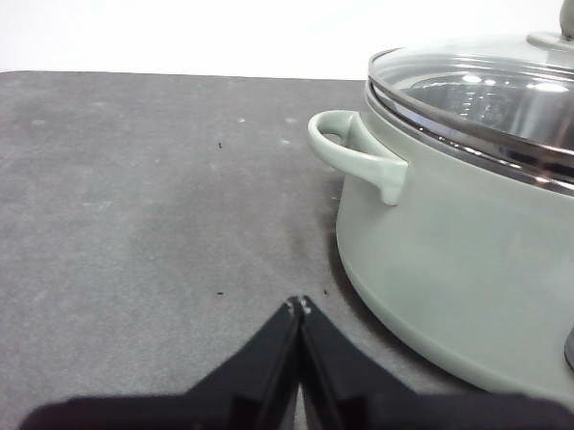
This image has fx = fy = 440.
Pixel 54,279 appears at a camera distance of 30.6 centimetres.
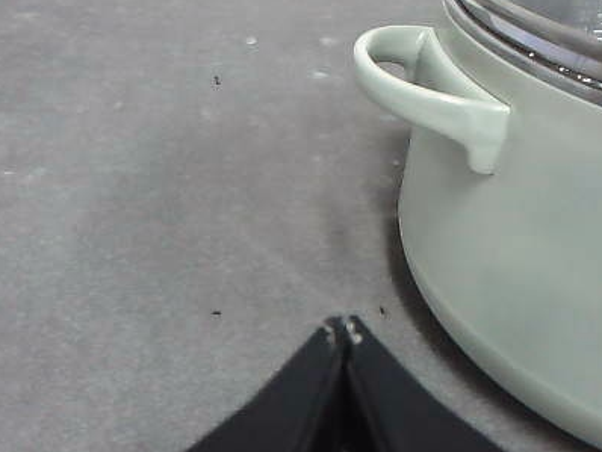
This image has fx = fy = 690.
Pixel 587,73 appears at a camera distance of 18.7 centimetres.
